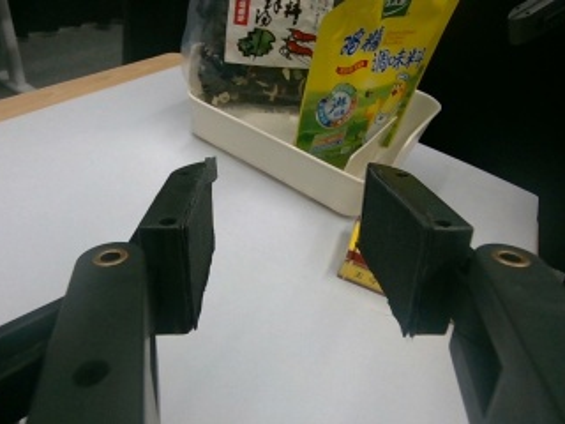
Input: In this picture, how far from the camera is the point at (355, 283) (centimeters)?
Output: 31.2 centimeters
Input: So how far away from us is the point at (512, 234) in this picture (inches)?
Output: 16.3 inches
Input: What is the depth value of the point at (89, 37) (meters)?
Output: 2.220 meters
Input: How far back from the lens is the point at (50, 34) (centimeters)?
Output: 213.9 centimeters
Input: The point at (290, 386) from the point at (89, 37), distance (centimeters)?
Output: 256.7 centimeters
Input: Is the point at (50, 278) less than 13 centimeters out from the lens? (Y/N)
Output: N
